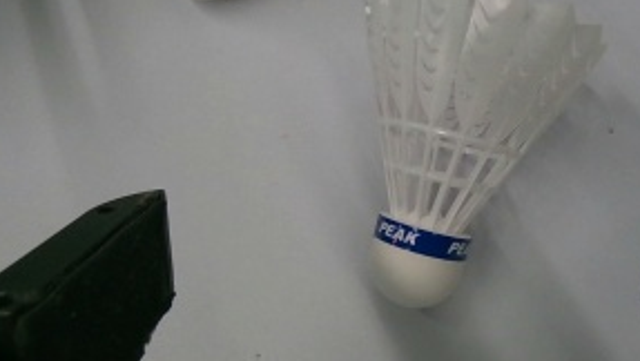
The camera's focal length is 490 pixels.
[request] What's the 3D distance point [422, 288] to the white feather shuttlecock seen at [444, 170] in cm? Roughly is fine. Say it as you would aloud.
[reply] Three centimetres
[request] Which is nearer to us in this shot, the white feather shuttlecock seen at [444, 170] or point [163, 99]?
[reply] The white feather shuttlecock seen at [444, 170]
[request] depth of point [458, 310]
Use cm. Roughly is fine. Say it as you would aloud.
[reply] Fourteen centimetres
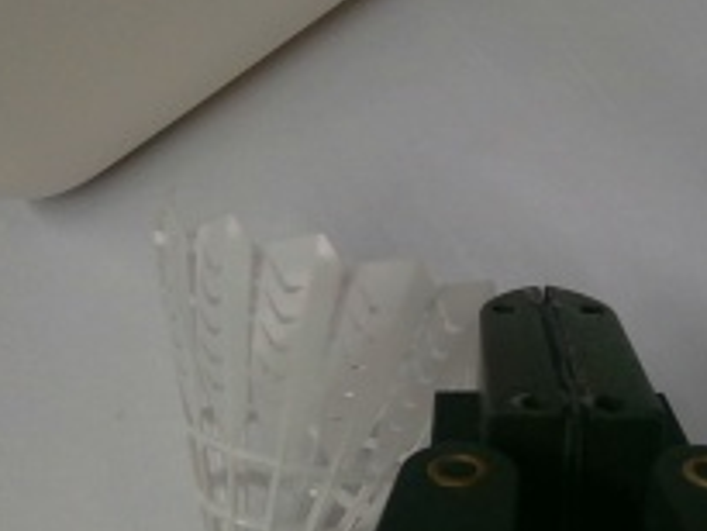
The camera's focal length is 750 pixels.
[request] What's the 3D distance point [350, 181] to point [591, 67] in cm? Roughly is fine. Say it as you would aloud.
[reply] Six centimetres
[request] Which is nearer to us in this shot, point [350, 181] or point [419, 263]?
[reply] Point [419, 263]
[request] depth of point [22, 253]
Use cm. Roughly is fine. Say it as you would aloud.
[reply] Twenty-two centimetres
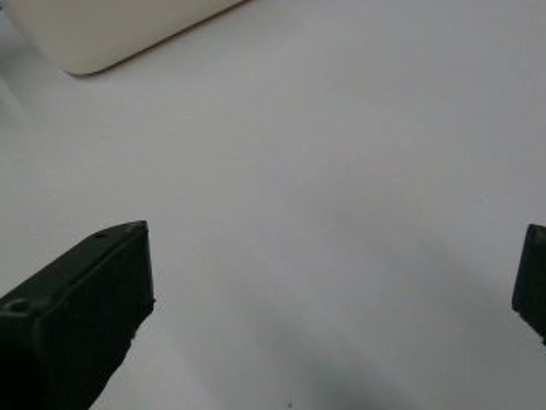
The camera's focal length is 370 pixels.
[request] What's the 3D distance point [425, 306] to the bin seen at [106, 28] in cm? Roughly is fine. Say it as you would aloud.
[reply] Thirty-two centimetres
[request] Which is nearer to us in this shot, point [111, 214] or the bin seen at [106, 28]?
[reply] Point [111, 214]
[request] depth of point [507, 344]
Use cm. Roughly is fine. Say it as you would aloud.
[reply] Fourteen centimetres
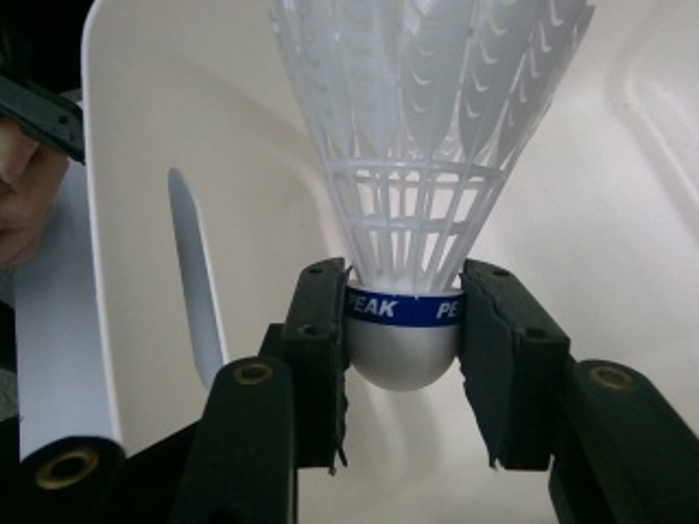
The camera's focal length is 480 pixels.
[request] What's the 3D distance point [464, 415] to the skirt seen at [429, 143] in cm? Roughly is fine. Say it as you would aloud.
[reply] Eighteen centimetres
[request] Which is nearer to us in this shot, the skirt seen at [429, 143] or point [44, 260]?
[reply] The skirt seen at [429, 143]
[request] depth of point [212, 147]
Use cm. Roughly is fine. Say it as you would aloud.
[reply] Twenty centimetres
